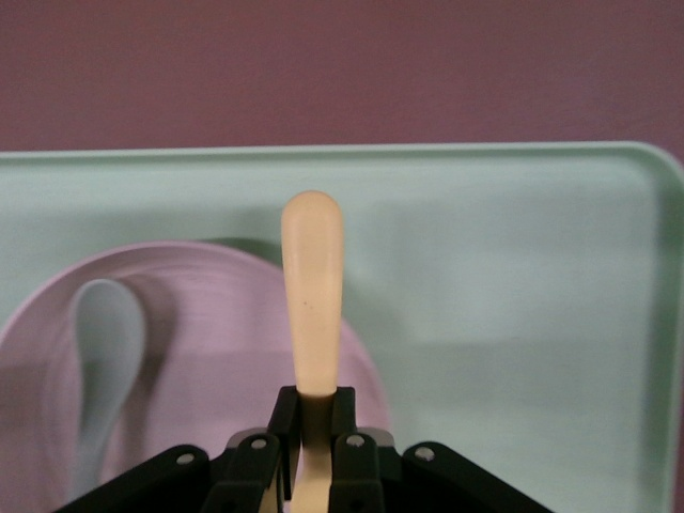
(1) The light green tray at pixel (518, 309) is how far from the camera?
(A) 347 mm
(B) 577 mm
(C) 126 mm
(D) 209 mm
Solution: (D) 209 mm
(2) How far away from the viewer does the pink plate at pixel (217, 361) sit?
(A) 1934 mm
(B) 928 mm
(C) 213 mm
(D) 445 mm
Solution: (C) 213 mm
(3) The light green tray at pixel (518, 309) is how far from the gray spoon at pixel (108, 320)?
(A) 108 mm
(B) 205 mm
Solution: (B) 205 mm
